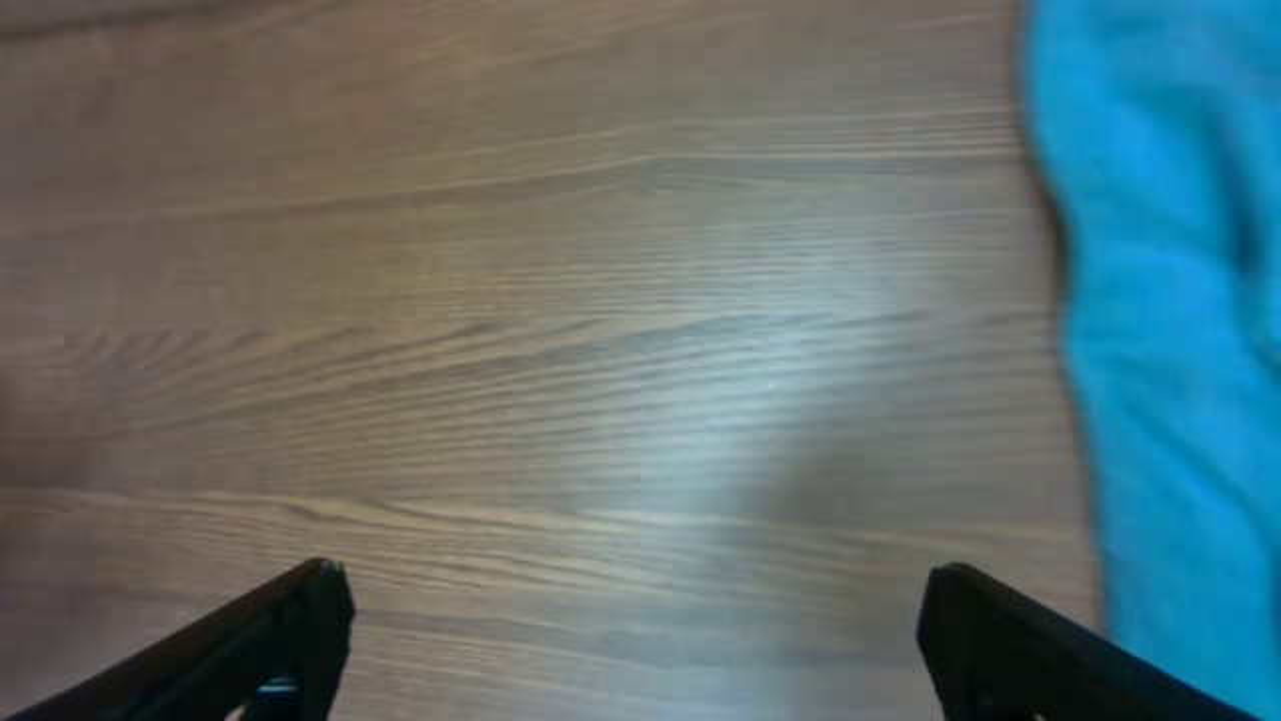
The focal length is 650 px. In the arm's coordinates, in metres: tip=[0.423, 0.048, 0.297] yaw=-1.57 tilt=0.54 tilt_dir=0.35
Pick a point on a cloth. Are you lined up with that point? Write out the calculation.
Cloth: at (1153, 71)
Where the gripper would land: (738, 456)
Error right in the picture ≈ 0.207 m
Error up in the picture ≈ 0.197 m
Picture right, in the arm's axes = (cos(yaw), sin(yaw)) = (cos(-1.57), sin(-1.57)) = (0.001, -1.000)
Picture up, in the arm's axes = (-sin(yaw), cos(yaw)) = (1.000, 0.001)
Move = error right · picture right + error up · picture up = 0.207 · (0.001, -1.000) + 0.197 · (1.000, 0.001) = (0.197, -0.207) m
New position = tip + move = (0.423, 0.048) + (0.197, -0.207) = (0.620, -0.159) m
Length of the move = √(0.197² + (-0.207)²) = 0.286 m
Lined up (within 0.02 m)? 0.286 ≥ 0.02, so no
